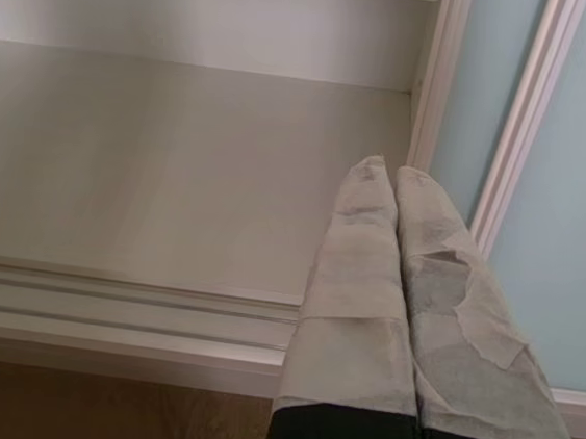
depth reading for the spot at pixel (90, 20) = 42.9 inches.
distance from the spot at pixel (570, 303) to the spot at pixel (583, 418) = 7.7 inches.
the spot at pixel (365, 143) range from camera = 40.0 inches.
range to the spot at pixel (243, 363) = 30.5 inches.
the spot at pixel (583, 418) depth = 29.8 inches.
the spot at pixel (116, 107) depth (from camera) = 40.7 inches.
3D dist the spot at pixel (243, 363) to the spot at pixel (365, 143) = 15.9 inches.
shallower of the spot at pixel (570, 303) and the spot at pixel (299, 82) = The spot at pixel (570, 303).
